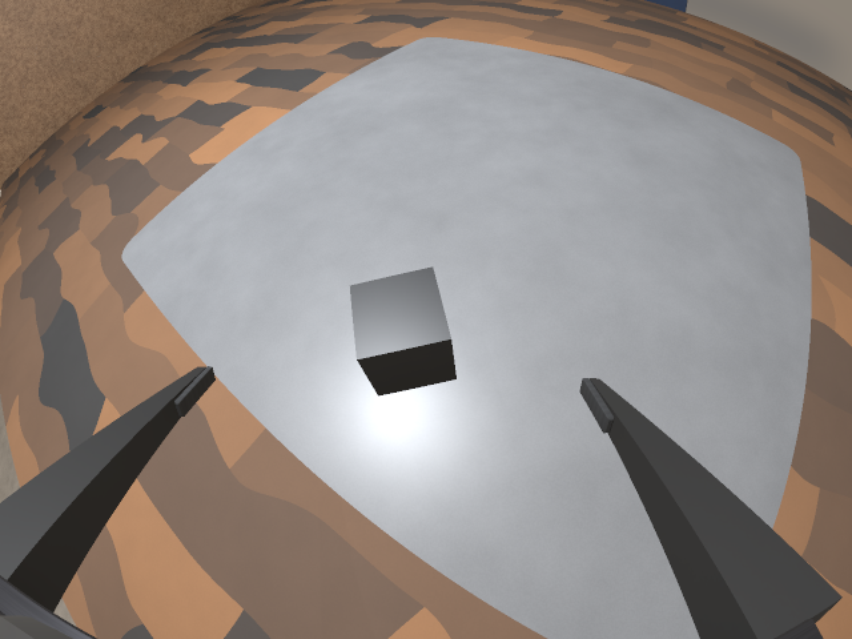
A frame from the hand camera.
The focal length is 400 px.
Hand cam up/down from the gripper's centerline for the point at x=233, y=431:
down
tool-frame planar gripper move to the block at x=402, y=332 (cm; use signs: + is left and up):
(-0.2, 0.3)
gripper centering move for the point at x=164, y=205 (cm; count left and up as positive):
(20.3, 4.3)
